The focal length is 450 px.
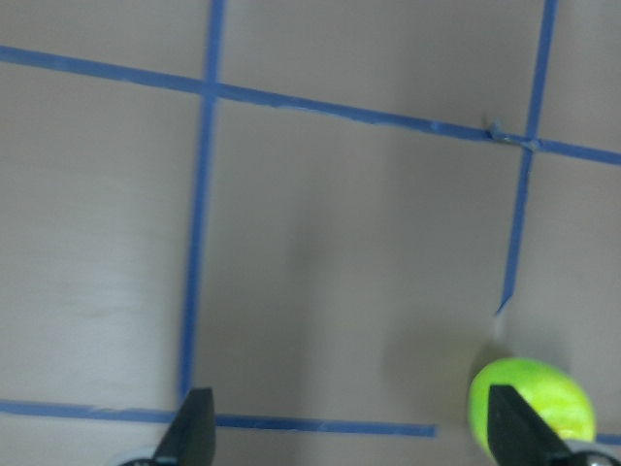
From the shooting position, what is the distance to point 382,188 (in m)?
0.355

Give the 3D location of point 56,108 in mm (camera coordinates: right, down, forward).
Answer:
(-183, -88, 318)

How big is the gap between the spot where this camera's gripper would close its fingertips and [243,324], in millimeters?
200

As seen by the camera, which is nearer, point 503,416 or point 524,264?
point 503,416

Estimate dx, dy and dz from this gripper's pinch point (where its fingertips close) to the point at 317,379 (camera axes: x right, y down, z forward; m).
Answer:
(-0.009, 0.059, 0.199)

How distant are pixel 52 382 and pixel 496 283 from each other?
355 mm

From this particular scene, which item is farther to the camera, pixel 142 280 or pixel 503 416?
pixel 142 280

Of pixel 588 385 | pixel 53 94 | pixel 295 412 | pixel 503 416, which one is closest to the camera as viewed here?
pixel 503 416

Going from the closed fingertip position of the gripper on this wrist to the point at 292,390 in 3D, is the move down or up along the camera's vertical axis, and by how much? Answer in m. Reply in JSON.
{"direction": "down", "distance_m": 0.068}

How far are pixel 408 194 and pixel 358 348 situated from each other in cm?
13.0

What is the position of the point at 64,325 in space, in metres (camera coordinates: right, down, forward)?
(-0.185, 0.069, 0.330)

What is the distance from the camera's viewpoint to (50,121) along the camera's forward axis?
0.318 meters

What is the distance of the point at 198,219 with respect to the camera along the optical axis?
337 millimetres

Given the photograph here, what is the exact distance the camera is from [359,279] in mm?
358

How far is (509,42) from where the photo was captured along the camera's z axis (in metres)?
0.359

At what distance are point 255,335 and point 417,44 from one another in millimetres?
260

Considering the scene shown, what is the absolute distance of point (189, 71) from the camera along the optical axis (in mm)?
329

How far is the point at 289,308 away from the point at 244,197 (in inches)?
3.66

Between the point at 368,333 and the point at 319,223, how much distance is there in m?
0.097

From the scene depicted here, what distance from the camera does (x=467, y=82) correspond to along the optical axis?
357mm

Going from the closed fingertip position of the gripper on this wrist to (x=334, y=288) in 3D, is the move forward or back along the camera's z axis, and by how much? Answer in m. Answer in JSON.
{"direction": "forward", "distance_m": 0.195}

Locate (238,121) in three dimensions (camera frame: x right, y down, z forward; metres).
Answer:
(-0.057, -0.083, 0.336)

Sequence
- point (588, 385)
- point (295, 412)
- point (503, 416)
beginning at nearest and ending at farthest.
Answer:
point (503, 416), point (295, 412), point (588, 385)

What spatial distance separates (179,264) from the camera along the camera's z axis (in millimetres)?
338

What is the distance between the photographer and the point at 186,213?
336 mm

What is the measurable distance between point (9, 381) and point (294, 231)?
23.7 centimetres

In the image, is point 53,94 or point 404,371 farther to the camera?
point 404,371
